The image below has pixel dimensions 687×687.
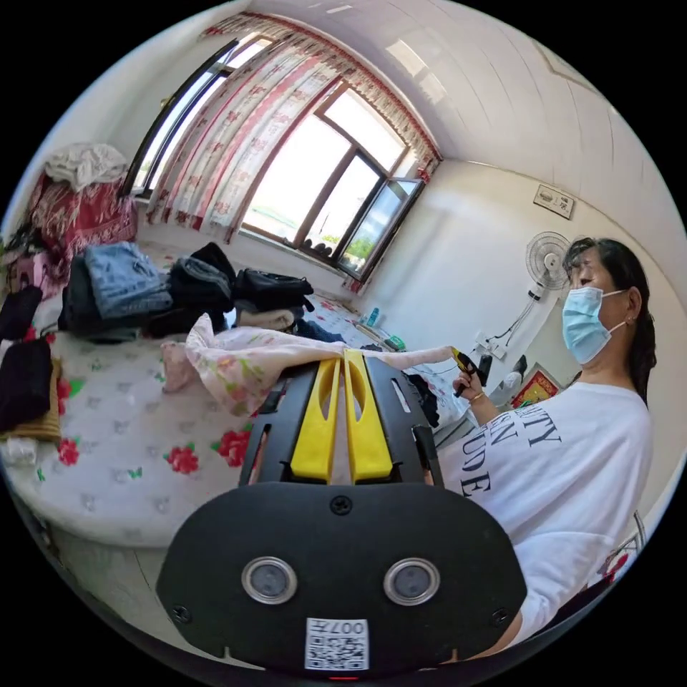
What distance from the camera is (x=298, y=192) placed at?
1.816 m

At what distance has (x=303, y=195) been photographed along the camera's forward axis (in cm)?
187.7

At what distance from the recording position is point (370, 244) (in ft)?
8.005

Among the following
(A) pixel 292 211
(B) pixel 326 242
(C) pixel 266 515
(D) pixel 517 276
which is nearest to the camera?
(C) pixel 266 515

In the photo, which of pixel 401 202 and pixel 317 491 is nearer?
pixel 317 491

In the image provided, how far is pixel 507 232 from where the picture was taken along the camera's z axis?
1523mm

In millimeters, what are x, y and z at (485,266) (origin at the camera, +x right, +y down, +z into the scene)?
(1466, -885, 1724)

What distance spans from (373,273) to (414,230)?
0.805 meters

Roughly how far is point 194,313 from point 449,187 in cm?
304.6

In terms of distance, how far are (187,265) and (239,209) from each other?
4.198 ft

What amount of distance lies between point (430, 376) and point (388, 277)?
1401mm

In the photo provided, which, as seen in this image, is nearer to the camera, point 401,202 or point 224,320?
point 224,320

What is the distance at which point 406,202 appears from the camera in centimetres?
193.7

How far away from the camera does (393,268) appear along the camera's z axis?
2.475 metres

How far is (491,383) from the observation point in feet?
5.462

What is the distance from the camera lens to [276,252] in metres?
1.919

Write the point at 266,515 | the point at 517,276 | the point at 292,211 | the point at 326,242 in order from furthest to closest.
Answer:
the point at 326,242 → the point at 292,211 → the point at 517,276 → the point at 266,515

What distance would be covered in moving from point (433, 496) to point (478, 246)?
2518 mm

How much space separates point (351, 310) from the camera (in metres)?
2.747

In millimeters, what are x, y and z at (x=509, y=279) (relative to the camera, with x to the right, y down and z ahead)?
(1636, -715, 1563)

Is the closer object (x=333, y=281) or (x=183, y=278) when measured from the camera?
(x=183, y=278)

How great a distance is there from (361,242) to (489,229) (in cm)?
162.5

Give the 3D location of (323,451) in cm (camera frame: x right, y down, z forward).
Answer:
(-0.9, 3.6, 6.7)
